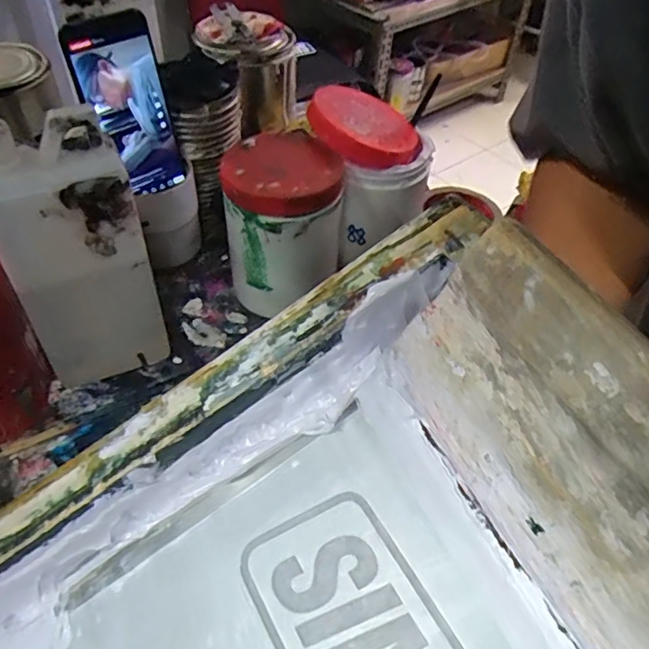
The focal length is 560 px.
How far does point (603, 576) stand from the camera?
199 mm

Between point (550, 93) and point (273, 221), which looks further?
point (273, 221)

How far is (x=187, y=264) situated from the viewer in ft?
1.874

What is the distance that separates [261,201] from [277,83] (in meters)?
0.302

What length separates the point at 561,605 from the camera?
0.688ft

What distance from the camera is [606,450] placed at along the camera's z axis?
0.202 metres

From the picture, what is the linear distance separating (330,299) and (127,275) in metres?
0.189

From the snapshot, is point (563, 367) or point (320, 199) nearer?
point (563, 367)

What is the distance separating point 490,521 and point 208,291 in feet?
1.266

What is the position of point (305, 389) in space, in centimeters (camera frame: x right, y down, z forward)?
(-1.0, 3.5, 30.2)

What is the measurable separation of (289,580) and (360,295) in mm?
144

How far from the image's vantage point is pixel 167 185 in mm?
544

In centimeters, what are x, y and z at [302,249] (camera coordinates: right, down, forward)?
(-1.8, -6.3, 46.5)

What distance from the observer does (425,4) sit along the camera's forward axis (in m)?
2.012

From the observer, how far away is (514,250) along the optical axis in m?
0.231

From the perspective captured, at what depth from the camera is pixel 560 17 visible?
285 millimetres

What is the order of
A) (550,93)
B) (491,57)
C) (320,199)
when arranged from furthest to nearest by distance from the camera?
(491,57) > (320,199) > (550,93)

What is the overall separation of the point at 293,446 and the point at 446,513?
8.8cm

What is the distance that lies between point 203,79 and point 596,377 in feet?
1.584

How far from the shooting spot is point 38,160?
0.339 m

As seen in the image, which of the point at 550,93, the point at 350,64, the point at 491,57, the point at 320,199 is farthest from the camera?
the point at 491,57

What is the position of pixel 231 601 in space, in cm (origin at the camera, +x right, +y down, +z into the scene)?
(-4.5, 13.4, 26.8)

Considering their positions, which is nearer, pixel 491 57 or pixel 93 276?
pixel 93 276
